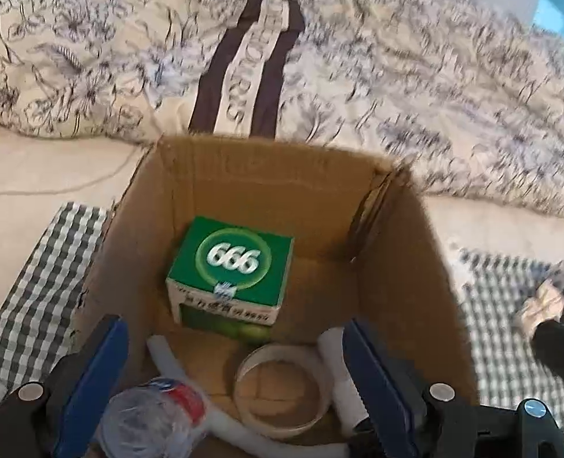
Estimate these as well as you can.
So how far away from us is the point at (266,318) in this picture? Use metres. 0.279 m.
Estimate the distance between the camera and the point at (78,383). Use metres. 0.070 m.
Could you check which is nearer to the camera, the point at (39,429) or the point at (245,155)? The point at (39,429).
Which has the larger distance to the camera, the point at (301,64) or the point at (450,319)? The point at (301,64).
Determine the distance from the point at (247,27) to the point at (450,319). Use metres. 0.584 m.
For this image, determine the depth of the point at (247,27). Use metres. 0.576 m.
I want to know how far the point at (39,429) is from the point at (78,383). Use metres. 0.016 m.
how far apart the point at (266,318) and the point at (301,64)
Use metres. 0.448 m.
